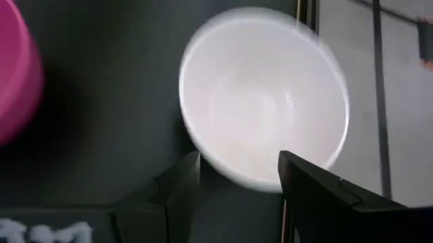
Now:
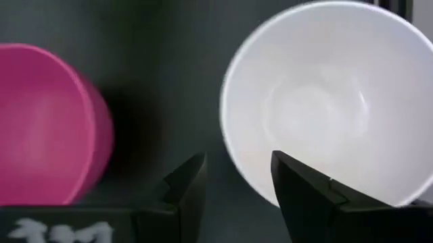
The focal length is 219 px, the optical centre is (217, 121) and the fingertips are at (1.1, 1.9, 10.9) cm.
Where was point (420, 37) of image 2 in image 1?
[328, 65]
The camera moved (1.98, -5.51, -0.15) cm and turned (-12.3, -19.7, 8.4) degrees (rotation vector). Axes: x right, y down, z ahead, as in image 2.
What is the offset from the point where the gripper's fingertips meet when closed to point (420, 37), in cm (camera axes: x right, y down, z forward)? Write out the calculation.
Same point in image 1: (328, 65)
Lens distortion: small
Corrected for the turn = (328, 65) rotated by (12.3, 19.7, -8.4) degrees = (451, -47)
Parallax in y = -47 - 37 = -84 px
Pixels from centre = -47 - 121 = -168 px
Depth = (focal length · move down - pixels from centre · move ahead) / parallax = (219 · (-5.51) - (-168) · (-0.15)) / (-84) = (-1206.69 - 25.2) / (-84) = -1231.89 / (-84) = 14.7 cm
Right of the camera ≈ 13.8 cm
Down from the camera ≈ -5.8 cm
From the fingertips = (right, down, depth) - fingertips = (13.8, -5.8, 14.7) - (1.1, 1.9, 10.9) = (12.7, -7.7, 3.8) cm
Between the fingers? no
